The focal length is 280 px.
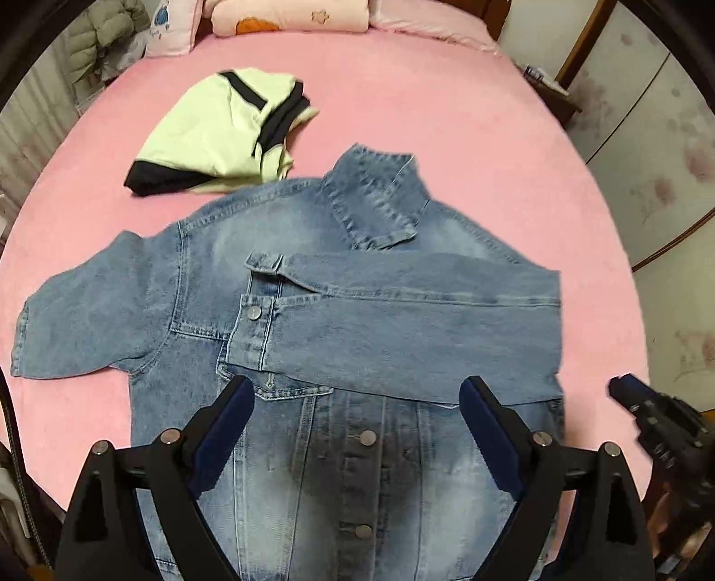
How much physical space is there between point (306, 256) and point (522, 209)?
15.40 inches

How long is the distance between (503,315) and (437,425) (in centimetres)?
16.9

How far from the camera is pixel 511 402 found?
286mm

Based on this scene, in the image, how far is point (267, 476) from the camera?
0.23m

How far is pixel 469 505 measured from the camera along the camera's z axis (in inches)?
9.00

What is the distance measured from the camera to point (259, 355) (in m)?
0.28

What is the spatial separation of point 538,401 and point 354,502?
0.26m

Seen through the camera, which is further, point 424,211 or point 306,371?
point 424,211

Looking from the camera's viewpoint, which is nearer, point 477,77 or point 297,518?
point 297,518

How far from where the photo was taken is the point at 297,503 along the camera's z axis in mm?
218

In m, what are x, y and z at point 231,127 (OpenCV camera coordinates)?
(-0.199, -0.263, 0.361)

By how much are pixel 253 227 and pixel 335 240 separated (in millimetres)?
108

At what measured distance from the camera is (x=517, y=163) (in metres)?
0.49

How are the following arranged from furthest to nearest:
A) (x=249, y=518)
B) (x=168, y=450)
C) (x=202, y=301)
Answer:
(x=202, y=301) > (x=249, y=518) > (x=168, y=450)

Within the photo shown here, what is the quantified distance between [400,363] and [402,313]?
59 mm

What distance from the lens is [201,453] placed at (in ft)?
0.20

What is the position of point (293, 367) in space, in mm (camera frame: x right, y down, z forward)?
(-66, 80, 280)

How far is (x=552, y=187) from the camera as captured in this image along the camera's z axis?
0.49 metres

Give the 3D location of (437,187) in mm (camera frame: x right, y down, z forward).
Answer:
(129, -167, 419)

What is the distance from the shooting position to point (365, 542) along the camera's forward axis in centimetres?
20.3

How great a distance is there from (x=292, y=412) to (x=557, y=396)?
0.33 meters

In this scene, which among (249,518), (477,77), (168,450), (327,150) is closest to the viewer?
(168,450)

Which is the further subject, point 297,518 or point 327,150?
point 327,150
